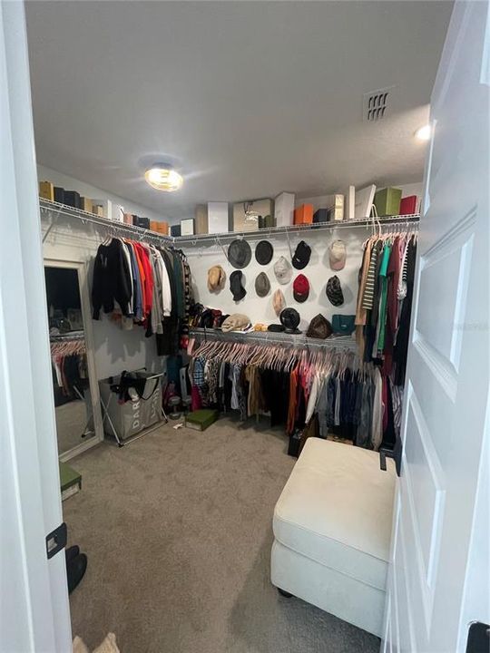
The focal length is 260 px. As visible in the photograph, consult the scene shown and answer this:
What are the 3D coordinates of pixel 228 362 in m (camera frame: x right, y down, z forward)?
(-0.18, 0.39, 2.80)

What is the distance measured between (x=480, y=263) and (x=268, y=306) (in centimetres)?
275

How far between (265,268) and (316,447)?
6.65 feet

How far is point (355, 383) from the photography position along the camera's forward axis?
2242 millimetres

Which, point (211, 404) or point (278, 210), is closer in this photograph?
point (278, 210)

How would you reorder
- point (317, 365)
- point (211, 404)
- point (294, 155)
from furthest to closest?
point (211, 404)
point (317, 365)
point (294, 155)

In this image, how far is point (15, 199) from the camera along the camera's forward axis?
43 centimetres

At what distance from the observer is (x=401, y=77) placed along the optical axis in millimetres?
1271

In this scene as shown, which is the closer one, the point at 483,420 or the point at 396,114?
the point at 483,420

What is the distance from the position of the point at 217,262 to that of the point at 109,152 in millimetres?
1561

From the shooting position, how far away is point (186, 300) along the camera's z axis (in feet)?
10.4

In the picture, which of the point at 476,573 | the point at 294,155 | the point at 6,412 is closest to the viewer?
the point at 476,573

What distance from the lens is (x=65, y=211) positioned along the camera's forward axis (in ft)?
7.19

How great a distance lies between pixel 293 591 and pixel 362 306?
1.81m

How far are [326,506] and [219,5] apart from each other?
2.08m

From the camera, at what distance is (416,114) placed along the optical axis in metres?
1.51

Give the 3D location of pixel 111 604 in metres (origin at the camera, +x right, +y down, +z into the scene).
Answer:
(-0.65, 1.35, 1.24)

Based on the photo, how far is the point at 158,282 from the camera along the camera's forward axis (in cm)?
276

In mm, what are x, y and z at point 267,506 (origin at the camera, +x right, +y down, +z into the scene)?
(157, 1271, 1807)

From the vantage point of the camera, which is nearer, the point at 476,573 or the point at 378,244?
the point at 476,573

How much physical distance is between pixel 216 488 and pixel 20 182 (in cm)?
216

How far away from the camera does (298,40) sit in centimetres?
111

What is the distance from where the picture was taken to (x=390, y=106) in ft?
4.79
